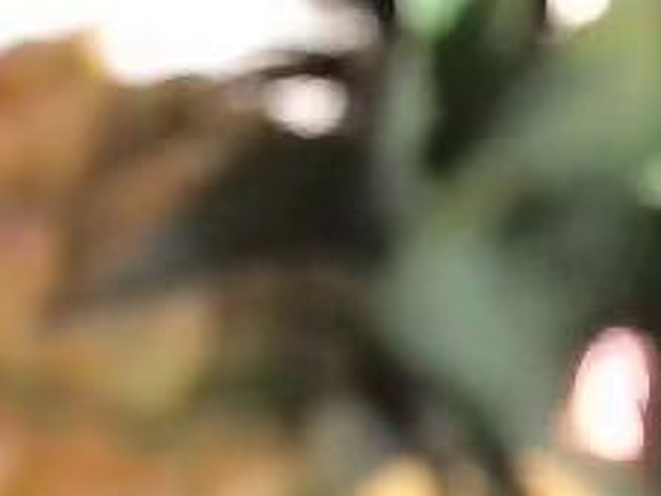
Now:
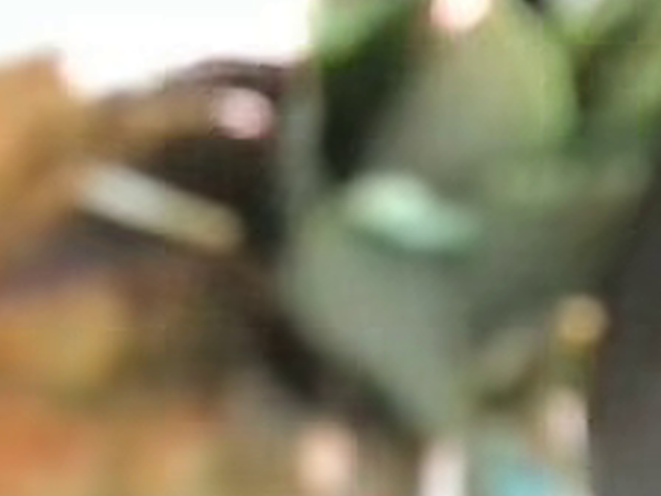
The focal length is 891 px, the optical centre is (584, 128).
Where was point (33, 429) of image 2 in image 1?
moved
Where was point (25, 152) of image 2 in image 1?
moved
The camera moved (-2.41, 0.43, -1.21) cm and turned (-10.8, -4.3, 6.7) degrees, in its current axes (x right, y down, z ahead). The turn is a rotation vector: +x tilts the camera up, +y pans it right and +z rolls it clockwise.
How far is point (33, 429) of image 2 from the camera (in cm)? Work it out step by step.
Match in image 1: it moved, so can't triangulate
Depth by eye ~ 8.1 cm
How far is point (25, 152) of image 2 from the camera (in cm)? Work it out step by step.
Match in image 1: it moved, so can't triangulate
Depth by eye ~ 8.3 cm
